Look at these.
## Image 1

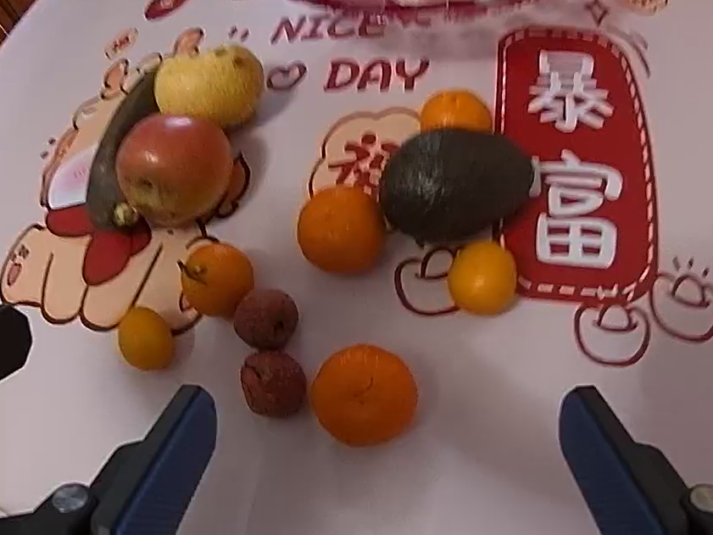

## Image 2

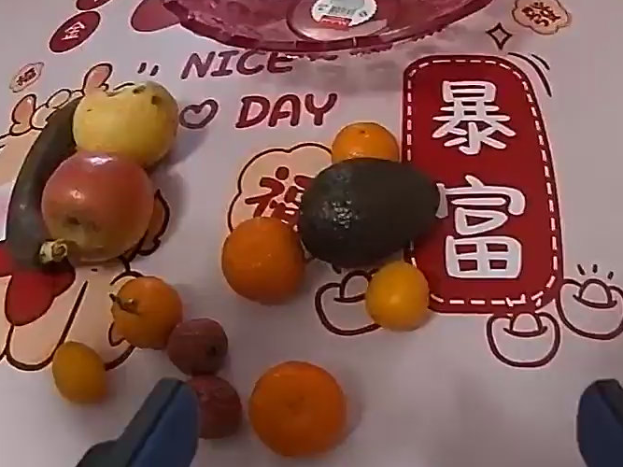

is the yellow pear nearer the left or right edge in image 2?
left
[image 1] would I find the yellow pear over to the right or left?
left
